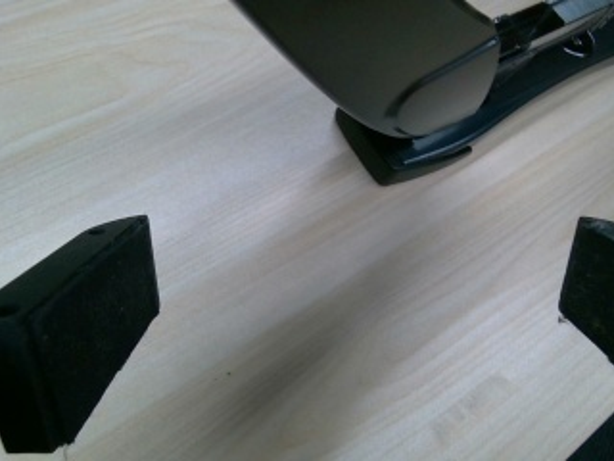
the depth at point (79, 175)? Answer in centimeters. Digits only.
17.7

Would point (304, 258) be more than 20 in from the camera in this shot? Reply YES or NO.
NO

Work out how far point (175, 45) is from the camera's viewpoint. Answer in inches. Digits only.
8.0

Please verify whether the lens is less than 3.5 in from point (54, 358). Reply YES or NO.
YES

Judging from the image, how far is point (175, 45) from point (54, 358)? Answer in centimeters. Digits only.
17.8

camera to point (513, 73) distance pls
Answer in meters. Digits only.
0.185

